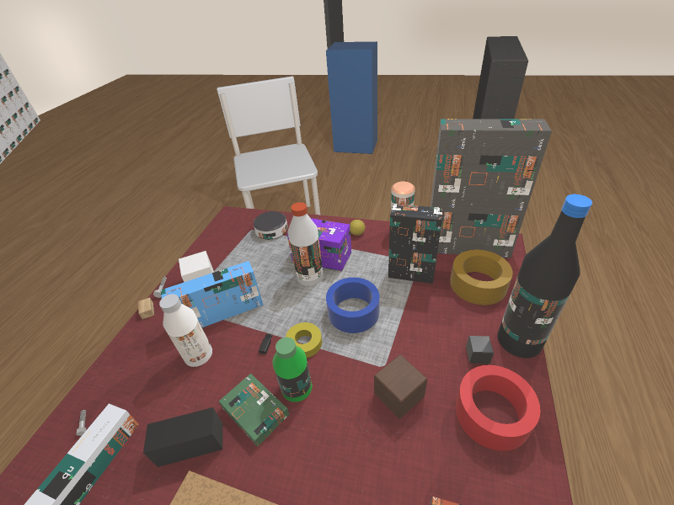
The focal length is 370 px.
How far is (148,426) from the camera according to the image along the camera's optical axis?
0.55 meters

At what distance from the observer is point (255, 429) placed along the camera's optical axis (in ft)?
1.84

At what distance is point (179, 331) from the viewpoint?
2.010 ft

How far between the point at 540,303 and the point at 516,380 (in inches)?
4.85

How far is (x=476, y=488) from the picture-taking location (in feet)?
1.65

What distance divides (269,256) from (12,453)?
1.45 metres

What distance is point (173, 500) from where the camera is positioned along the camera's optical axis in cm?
47.7

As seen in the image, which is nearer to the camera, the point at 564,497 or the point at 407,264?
the point at 564,497

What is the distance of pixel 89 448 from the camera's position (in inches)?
20.95

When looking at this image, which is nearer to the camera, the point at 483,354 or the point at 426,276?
the point at 483,354

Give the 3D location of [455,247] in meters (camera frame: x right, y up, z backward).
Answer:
(0.270, 0.011, -0.846)

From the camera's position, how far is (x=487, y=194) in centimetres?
74.3

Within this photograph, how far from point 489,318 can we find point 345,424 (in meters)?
0.34

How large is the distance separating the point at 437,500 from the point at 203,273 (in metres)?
0.59

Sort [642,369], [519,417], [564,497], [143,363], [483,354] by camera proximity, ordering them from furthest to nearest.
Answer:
1. [642,369]
2. [143,363]
3. [483,354]
4. [519,417]
5. [564,497]

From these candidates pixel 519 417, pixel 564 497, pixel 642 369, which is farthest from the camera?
pixel 642 369

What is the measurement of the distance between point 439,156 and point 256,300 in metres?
0.46

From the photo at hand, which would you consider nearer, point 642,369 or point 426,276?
point 426,276

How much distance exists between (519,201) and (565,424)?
1094mm

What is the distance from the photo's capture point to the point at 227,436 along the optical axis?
1.903ft

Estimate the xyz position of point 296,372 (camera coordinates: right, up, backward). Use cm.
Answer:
(-6.1, -18.2, -56.3)

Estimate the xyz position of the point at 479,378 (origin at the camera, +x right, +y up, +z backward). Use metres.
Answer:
(0.221, -0.195, -0.573)

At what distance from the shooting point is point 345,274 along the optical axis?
2.734 ft
